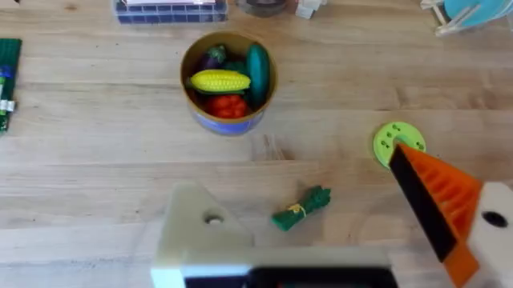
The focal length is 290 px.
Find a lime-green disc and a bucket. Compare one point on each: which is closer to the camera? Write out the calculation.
Lime-green disc: pixel (396, 132), depth: about 51.2 cm
Bucket: pixel (237, 42), depth: about 45.2 cm
Comparison: 45.2 < 51.2
Closer to the camera: bucket
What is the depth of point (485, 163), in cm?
53.9
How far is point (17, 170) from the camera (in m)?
0.445
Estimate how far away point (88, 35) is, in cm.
51.7
